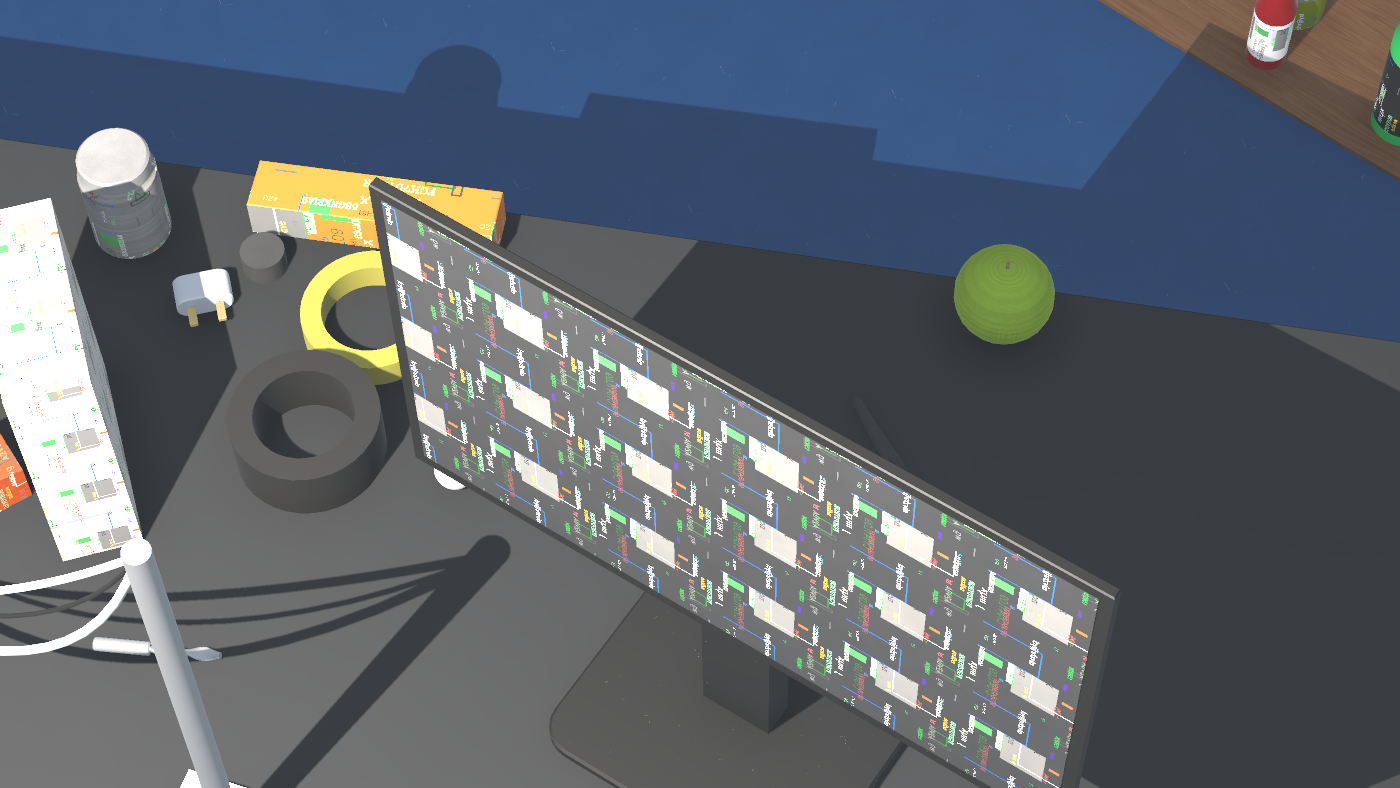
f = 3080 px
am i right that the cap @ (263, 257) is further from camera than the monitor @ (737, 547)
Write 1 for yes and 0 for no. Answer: 1
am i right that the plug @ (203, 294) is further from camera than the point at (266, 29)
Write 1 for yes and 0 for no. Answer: 0
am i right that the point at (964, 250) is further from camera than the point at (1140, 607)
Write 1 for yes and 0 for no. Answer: 1
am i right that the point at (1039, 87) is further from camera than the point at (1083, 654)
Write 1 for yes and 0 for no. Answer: 1
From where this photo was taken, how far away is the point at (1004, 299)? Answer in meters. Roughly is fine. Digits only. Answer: 2.3
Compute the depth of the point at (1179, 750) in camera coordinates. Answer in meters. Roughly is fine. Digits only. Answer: 2.2
